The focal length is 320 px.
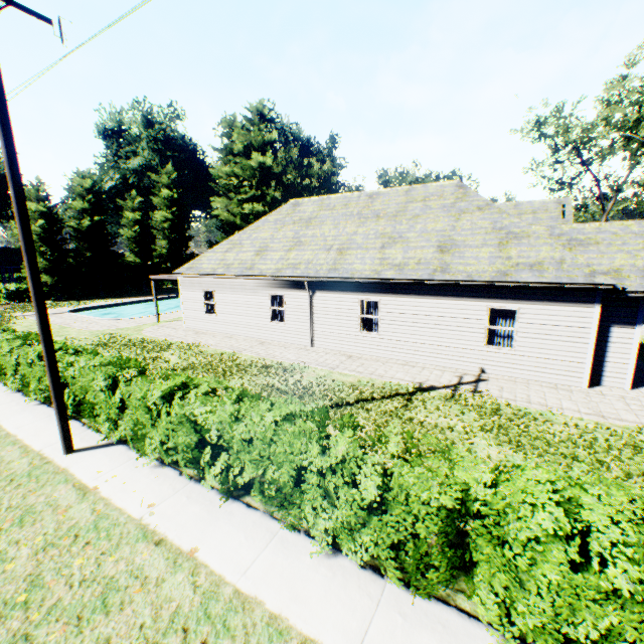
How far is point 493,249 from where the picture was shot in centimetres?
1203

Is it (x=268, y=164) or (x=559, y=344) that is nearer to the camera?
(x=559, y=344)

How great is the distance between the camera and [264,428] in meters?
5.43

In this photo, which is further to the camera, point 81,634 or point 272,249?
point 272,249

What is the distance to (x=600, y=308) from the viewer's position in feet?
34.1

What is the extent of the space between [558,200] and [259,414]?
2531 centimetres

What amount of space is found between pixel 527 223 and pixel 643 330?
8.77 meters

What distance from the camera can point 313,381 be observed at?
37.7 ft

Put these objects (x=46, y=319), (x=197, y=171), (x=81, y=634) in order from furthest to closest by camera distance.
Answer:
(x=197, y=171), (x=46, y=319), (x=81, y=634)

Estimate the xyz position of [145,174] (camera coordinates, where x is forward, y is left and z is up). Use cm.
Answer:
(4494, 2465, 2057)

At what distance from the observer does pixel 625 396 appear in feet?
32.5

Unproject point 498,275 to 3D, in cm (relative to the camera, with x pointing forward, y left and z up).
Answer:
(1116, -612, 162)

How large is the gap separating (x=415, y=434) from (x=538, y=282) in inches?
264

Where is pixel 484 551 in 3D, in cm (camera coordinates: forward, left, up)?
(365, -184, -261)

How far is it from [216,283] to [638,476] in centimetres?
1791

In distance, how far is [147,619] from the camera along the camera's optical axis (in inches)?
156

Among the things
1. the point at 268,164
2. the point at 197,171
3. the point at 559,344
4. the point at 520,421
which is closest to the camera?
the point at 520,421

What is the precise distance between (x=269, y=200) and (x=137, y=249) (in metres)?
18.2

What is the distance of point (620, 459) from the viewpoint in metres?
6.87

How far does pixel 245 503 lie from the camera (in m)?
5.78

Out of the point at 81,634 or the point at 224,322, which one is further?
the point at 224,322

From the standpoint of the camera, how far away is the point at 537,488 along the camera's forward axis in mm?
3533

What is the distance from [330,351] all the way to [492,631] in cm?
1167
